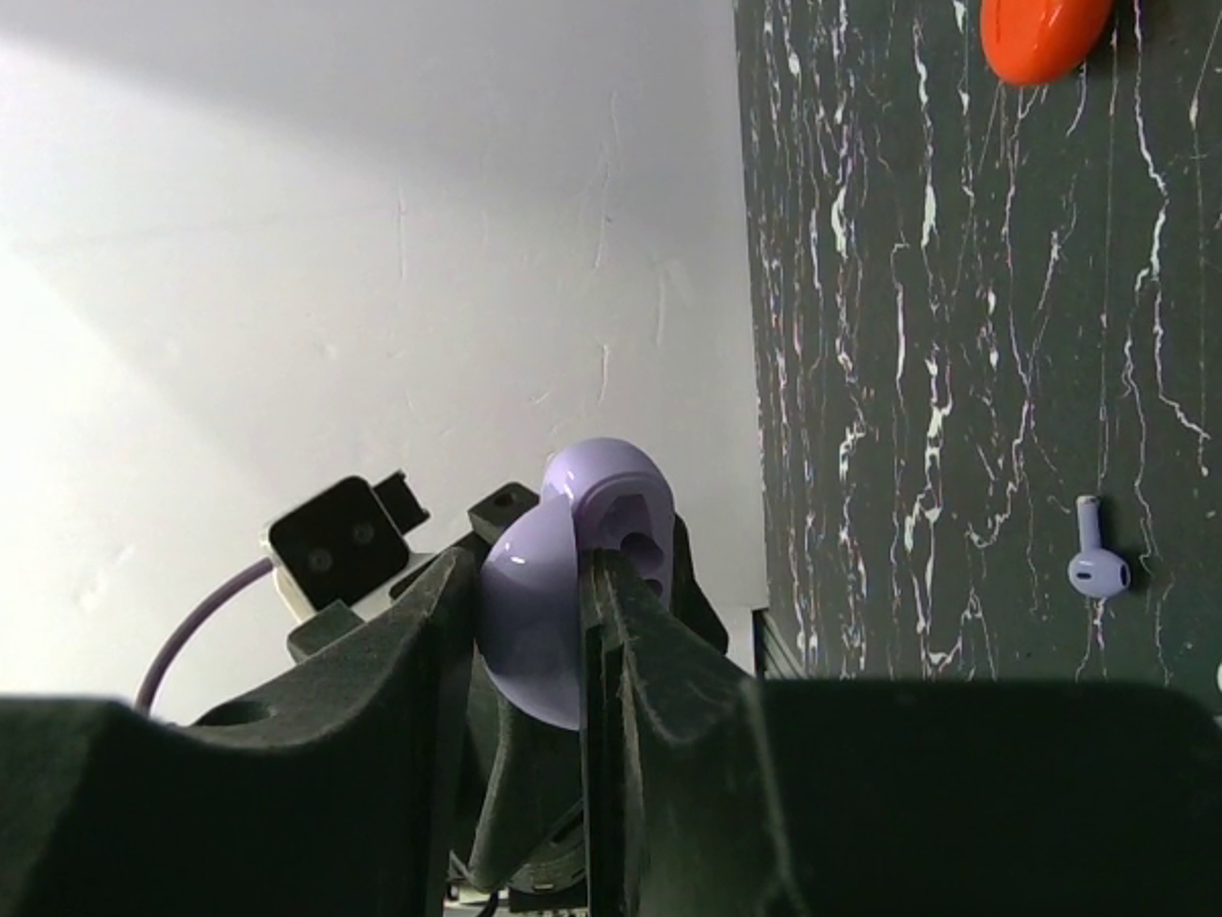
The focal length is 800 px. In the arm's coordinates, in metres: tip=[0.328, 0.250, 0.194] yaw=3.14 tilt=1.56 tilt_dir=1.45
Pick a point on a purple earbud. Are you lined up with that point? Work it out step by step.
Purple earbud: at (1096, 574)
Spot straight below the gripper: right of the picture
Offset right in the picture ≈ 0.093 m (measured parallel to the ground, though from here the point appears left of the landing spot)
Offset up in the picture ≈ -0.058 m
Picture right, in the arm's axes = (cos(yaw), sin(yaw)) = (cos(3.14), sin(3.14)) = (-1.000, 0.002)
Picture up, in the arm's axes = (-sin(yaw), cos(yaw)) = (-0.002, -1.000)
Move = offset right · picture right + offset up · picture up = 0.093 · (-1.000, 0.002) + (-0.058) · (-0.002, -1.000) = (-0.093, 0.058) m
Goal = tip + move = (0.328, 0.250) + (-0.093, 0.058) = (0.235, 0.308) m
Distance to move = √((-0.093)² + 0.058²) = 0.110 m
Lined up (within 0.02 m)? 0.110 ≥ 0.02, so no
